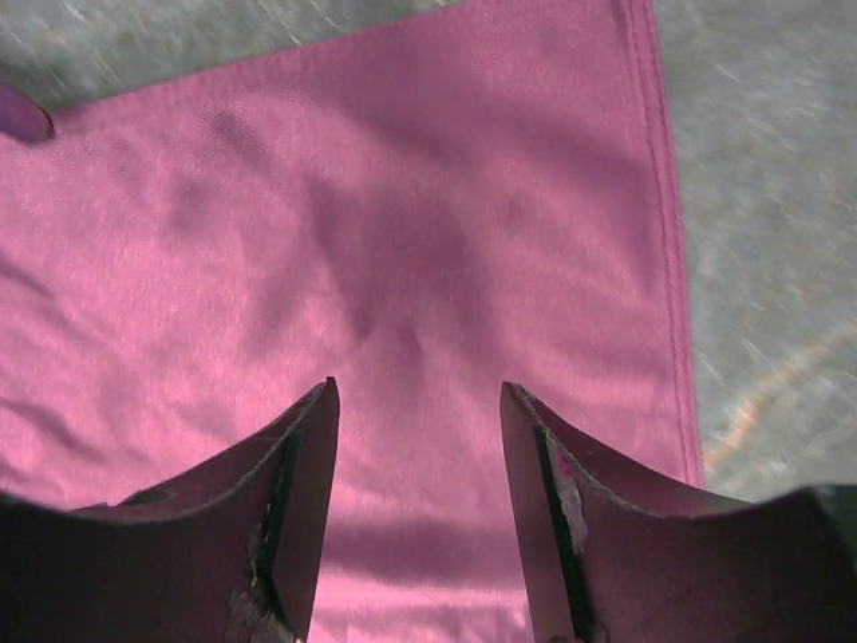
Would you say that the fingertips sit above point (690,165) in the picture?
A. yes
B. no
B
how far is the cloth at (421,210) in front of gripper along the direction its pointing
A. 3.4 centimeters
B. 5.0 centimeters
B
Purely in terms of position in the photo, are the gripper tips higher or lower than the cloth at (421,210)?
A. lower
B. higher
A
